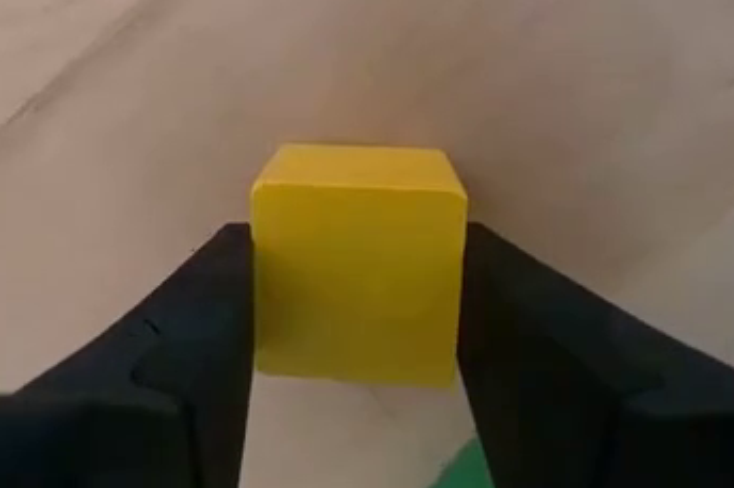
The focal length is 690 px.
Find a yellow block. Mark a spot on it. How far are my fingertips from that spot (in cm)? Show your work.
Where the fingertips would meet: at (349, 268), depth ≈ 11.0 cm
Yellow block: at (357, 205), depth ≈ 9.2 cm
Forward = object depth − fingertip depth = 9.2 − 11.0 = -1.8 cm
Right of the fingertips ≈ -0.1 cm
Down from the fingertips ≈ -1.1 cm
Total distance = √(forward² + right² + down²) = √((-1.8)² + (-0.1)² + (-1.1)²) = 2.1 cm
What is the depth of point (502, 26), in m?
0.12
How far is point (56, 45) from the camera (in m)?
0.13
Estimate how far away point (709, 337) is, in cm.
12.1
